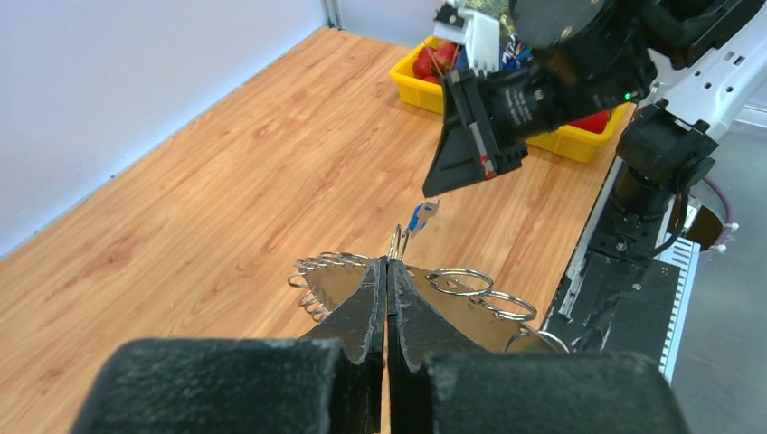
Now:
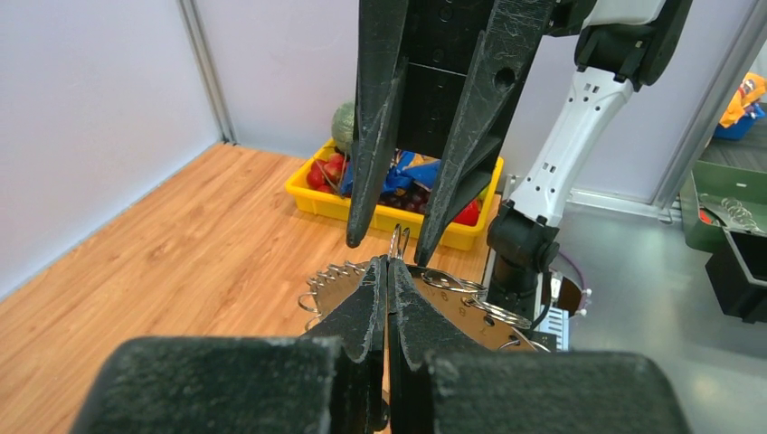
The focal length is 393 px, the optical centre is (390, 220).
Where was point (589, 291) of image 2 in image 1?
[734, 226]
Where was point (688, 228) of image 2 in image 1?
out of view
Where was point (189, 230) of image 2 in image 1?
[292, 112]
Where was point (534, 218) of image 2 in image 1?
[690, 124]
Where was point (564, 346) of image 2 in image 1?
[687, 282]
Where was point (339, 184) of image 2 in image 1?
[448, 74]
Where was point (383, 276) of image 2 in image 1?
on the gripper
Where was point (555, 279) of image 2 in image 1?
[691, 207]
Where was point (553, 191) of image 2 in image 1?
[730, 89]
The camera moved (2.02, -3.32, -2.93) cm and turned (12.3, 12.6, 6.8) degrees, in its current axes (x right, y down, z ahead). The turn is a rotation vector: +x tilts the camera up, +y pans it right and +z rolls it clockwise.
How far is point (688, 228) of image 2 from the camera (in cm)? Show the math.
Match in image 1: out of view, so can't triangulate
Depth ≈ 68.0 cm
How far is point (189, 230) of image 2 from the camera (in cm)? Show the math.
Match in image 1: (292, 112)
Lens distortion: small
Without the rotation = (292, 112) rotated by (-12.3, -12.6, -6.8) degrees = (190, 212)
Shift in y = 212 - 230 = -18 px
Pixels from centre = 212 - 220 = -8 px
Depth = (focal length * move down - pixels from centre * move ahead) / shift = (393 * (-3.32) - (-8) * (-2.93)) / (-18) = (-1304.76 - 23.44) / (-18) = -1328.2 / (-18) = 73.8 cm
